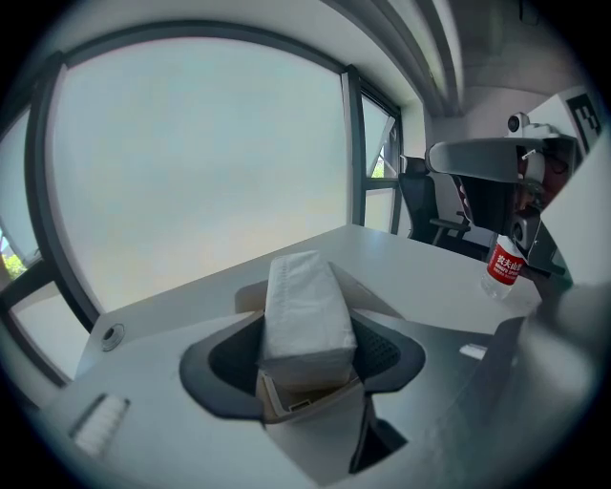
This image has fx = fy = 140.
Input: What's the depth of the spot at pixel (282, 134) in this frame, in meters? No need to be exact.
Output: Approximately 0.63 meters
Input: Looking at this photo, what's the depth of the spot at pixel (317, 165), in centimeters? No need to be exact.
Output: Approximately 81 centimeters
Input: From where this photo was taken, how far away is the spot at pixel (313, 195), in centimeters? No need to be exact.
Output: Approximately 86 centimeters
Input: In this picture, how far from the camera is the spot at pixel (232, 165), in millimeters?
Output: Approximately 542 millimeters
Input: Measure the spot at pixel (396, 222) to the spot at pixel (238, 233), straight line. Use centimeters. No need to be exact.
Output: Approximately 182 centimeters
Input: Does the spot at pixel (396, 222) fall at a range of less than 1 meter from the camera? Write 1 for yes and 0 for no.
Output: 0
